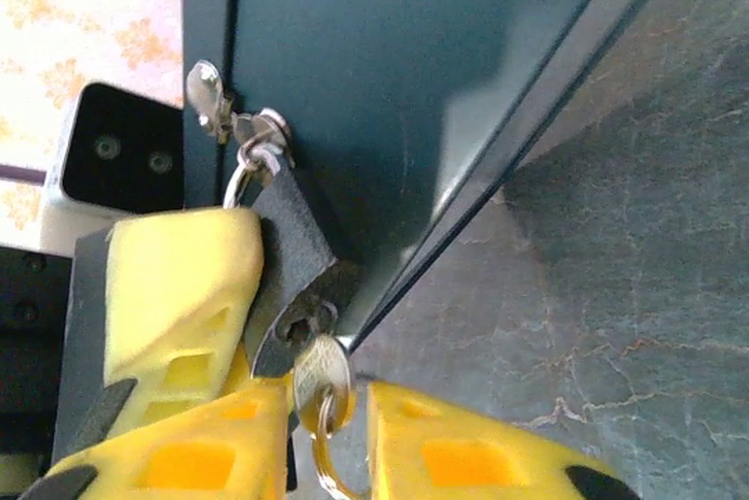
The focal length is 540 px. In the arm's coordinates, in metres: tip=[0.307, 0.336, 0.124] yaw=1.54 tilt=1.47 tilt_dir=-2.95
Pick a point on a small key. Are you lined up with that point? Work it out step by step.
Small key: pixel (322, 372)
Where the gripper would land if lowered vertically: (329, 408)
Error right in the image: about 0.002 m
Error up in the image: about 0.005 m
Image right, in the arm's axes = (cos(yaw), sin(yaw)) = (cos(1.54), sin(1.54)) = (0.031, 1.000)
Image up, in the arm's axes = (-sin(yaw), cos(yaw)) = (-1.000, 0.031)
Move = error right * image right + error up * image up = 0.002 * (0.031, 1.000) + 0.005 * (-1.000, 0.031) = (-0.005, 0.002) m
Target = tip + move = (0.307, 0.336) + (-0.005, 0.002) = (0.302, 0.338) m
Distance to move = sqrt((-0.005)^2 + 0.002^2) = 0.005 m
Lined up (within 0.02 m)? 0.005 < 0.02, so yes
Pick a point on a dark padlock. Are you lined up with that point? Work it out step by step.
Dark padlock: pixel (291, 240)
Where the gripper would land if lowered vertically: (329, 408)
Error right in the image: about 0.014 m, after correcting for the viewing angle (in raw pixels, the point is left of the landing spot)
Error up in the image: about 0.021 m
Image right, in the arm's axes = (cos(yaw), sin(yaw)) = (cos(1.54), sin(1.54)) = (0.031, 1.000)
Image up, in the arm's axes = (-sin(yaw), cos(yaw)) = (-1.000, 0.031)
Move = error right * image right + error up * image up = 0.014 * (0.031, 1.000) + 0.021 * (-1.000, 0.031) = (-0.021, 0.015) m
Target = tip + move = (0.307, 0.336) + (-0.021, 0.015) = (0.286, 0.351) m
Distance to move = sqrt((-0.021)^2 + 0.015^2) = 0.026 m
Lined up (within 0.02 m)? 0.026 >= 0.02, so no
